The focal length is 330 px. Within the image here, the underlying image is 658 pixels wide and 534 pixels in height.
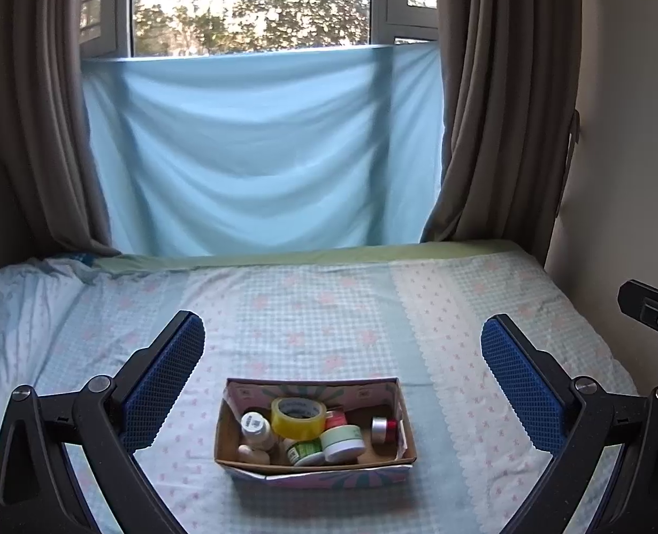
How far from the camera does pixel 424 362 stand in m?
0.70

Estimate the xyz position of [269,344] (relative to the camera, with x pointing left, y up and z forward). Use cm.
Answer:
(14.0, -18.4, 75.6)

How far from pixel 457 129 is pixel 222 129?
0.75m

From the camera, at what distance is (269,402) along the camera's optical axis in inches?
23.57

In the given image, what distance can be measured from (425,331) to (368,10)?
994mm

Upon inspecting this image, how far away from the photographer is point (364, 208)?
1210 mm

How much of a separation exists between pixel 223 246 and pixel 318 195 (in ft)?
1.40

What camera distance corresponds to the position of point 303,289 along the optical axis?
897 mm

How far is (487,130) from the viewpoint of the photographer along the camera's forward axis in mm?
816

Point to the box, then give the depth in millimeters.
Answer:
(315, 469), 437 millimeters

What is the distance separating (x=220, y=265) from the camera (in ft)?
3.18

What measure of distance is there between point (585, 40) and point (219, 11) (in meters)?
1.23

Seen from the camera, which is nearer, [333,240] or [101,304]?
[101,304]

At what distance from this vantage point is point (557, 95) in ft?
2.51

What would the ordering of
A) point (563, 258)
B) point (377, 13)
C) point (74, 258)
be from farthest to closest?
point (563, 258), point (74, 258), point (377, 13)

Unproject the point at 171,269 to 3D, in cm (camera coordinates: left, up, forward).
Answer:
(48.9, -2.0, 94.9)

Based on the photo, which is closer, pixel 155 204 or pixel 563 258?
pixel 563 258

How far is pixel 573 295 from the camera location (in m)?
0.94
